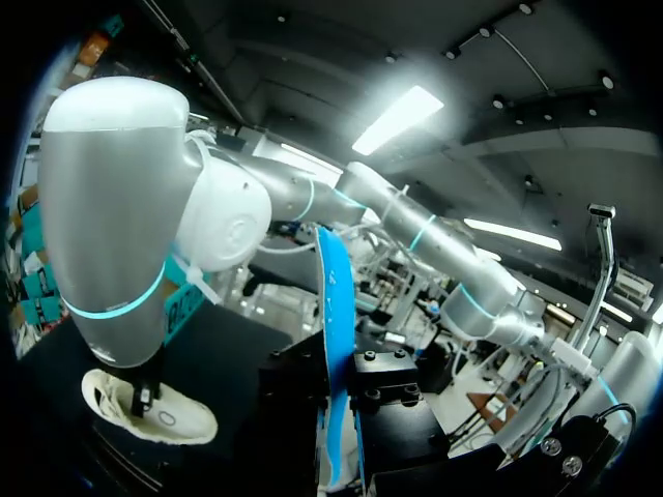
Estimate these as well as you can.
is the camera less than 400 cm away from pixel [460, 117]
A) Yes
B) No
A)
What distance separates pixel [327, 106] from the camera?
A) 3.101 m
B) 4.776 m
A)
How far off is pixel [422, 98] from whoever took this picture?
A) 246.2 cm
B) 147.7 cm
B)
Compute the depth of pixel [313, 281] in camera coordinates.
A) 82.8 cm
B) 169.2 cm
B)
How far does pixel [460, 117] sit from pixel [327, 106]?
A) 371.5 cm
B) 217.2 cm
B)
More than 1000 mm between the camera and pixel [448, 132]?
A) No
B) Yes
B)
